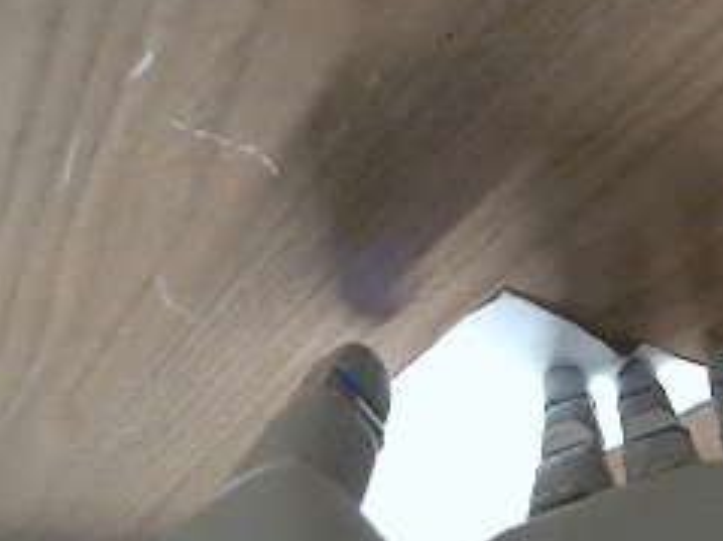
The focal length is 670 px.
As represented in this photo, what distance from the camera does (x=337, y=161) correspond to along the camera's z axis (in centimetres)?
12.3

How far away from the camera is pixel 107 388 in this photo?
19.6 cm

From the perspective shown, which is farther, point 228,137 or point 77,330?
point 77,330

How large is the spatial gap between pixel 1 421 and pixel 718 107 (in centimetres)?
19.6

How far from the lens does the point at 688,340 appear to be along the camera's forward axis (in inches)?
6.28

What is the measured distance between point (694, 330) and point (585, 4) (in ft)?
0.313

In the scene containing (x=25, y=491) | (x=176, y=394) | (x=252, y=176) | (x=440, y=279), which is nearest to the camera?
(x=252, y=176)

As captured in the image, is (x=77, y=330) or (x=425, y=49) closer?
(x=425, y=49)

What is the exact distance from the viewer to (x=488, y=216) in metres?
0.131

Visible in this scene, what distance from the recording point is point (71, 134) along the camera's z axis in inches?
4.90

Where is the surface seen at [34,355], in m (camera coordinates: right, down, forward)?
(-0.070, 0.018, 0.183)

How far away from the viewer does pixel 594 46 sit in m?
0.098

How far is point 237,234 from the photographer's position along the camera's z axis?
0.142m

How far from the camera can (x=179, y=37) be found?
0.107 m

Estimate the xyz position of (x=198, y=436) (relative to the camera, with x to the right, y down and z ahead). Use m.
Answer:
(-0.045, 0.046, 0.221)

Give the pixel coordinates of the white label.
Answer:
(473,433)

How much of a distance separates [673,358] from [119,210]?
12.8 centimetres

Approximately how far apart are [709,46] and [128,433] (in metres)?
0.186
